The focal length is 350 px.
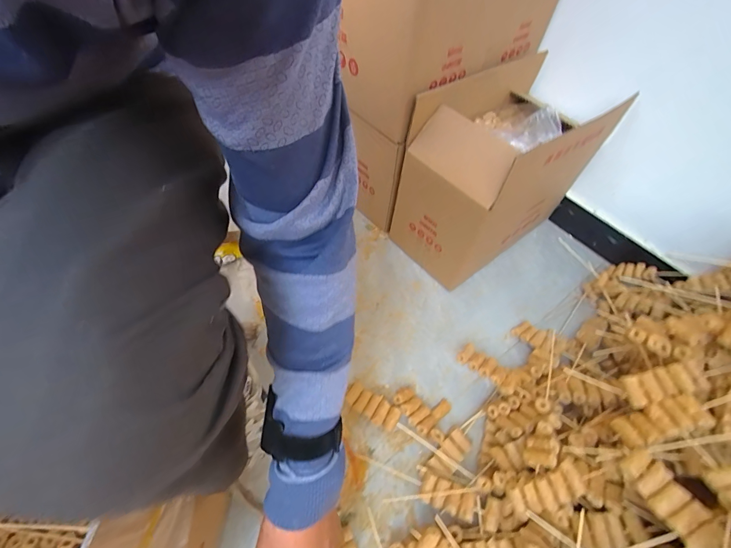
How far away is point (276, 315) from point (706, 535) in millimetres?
484

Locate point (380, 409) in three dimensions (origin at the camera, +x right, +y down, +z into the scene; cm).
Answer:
(2.4, 21.9, 56.7)

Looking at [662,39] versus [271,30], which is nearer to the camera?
[271,30]

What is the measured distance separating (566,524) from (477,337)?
12.19 inches

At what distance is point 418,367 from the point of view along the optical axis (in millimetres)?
646

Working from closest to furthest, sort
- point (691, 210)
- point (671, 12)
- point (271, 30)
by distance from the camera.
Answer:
point (271, 30), point (671, 12), point (691, 210)

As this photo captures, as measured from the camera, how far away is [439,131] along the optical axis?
1.933 ft

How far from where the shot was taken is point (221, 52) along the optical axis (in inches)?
7.17

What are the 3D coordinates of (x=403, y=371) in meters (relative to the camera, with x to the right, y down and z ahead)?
(0.068, 0.175, 0.634)

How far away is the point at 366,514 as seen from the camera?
49.7 cm

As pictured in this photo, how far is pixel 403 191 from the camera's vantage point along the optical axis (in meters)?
0.685

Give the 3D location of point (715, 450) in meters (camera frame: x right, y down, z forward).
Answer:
(0.403, 0.203, 0.405)

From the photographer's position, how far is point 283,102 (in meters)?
0.201

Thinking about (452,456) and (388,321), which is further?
(388,321)

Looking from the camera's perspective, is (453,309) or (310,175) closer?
(310,175)

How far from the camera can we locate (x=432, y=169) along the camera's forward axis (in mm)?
603

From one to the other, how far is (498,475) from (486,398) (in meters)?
0.134

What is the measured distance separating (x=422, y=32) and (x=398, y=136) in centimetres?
15.9

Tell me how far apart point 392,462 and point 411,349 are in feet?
0.651

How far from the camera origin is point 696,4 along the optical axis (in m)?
0.435

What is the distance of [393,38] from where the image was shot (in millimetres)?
520

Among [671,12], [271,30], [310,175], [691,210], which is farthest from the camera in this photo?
[691,210]

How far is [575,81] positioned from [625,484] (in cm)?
80.7
